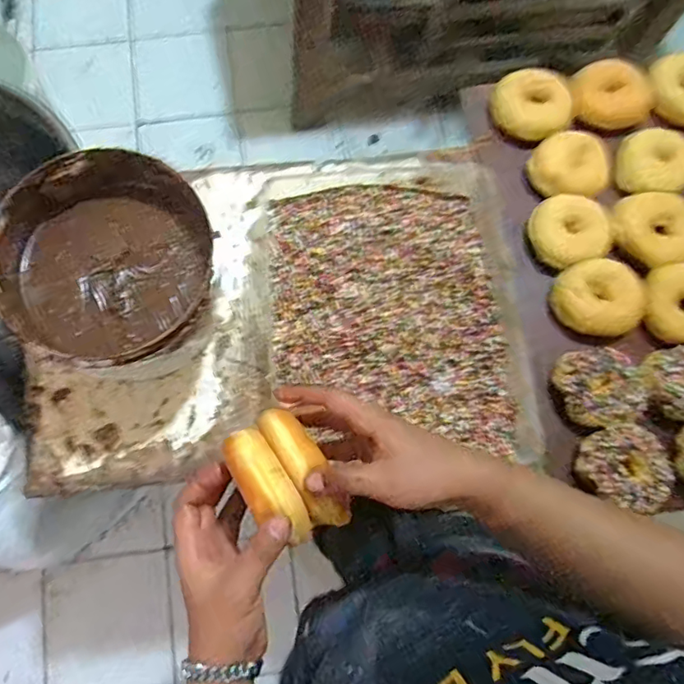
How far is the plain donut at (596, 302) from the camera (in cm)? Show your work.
Opposite edges: (547, 297), (646, 297)
Real size ≈ 11.6 cm
Apparent size = 646 - 547 = 99 px
Focal length ≈ 560 px
Distance = focal length * real size / apparent size = 560 * 11.6 / 99 = 65.6 cm
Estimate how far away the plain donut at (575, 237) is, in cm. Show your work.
Opposite edges: (526, 232), (612, 232)
Real size ≈ 10.5 cm
Apparent size = 612 - 526 = 86 px
Distance = focal length * real size / apparent size = 560 * 10.5 / 86 = 68.4 cm
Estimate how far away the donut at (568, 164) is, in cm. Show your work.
Opposite edges: (525, 164), (610, 164)
Real size ≈ 10.7 cm
Apparent size = 610 - 525 = 85 px
Distance = focal length * real size / apparent size = 560 * 10.7 / 85 = 70.5 cm
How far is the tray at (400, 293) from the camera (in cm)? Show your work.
Opposite edges: (467, 161), (467, 444)
Real size ≈ 33.7 cm
Apparent size = 444 - 161 = 283 px
Distance = focal length * real size / apparent size = 560 * 33.7 / 283 = 66.7 cm
